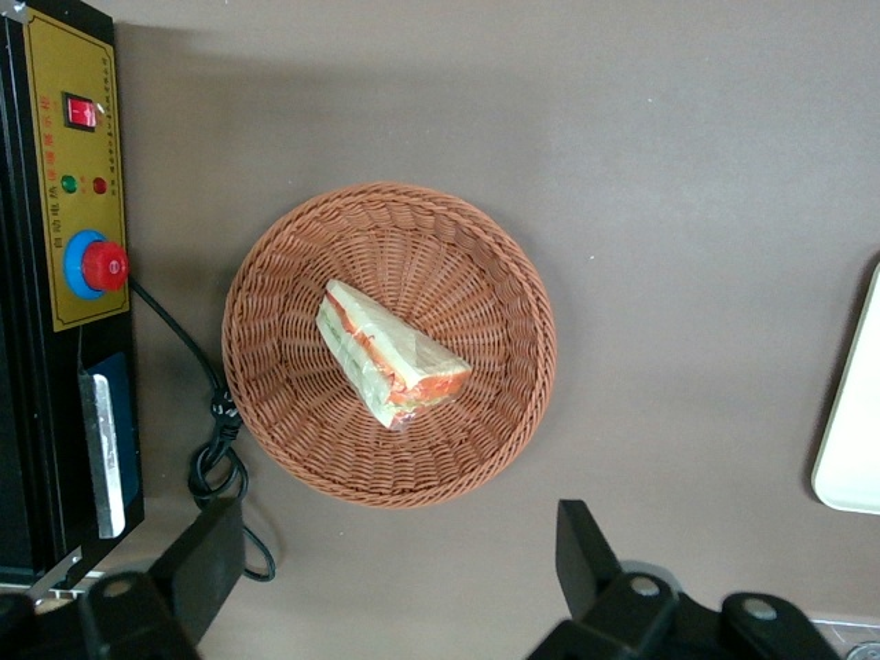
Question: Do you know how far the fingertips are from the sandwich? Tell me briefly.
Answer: My estimate: 25.1 centimetres.

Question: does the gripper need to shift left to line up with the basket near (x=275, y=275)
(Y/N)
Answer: Y.

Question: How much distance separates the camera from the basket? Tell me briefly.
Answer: That's 47.4 centimetres.

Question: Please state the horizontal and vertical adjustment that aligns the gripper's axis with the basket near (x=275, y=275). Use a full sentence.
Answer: The gripper should go 13.5 centimetres to the left and 5.4 centimetres up.

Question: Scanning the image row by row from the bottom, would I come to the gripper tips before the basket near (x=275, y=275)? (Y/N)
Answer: Y.

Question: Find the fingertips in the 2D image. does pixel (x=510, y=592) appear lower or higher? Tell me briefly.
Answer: In the 2D image, pixel (x=510, y=592) appears lower than the fingertips.

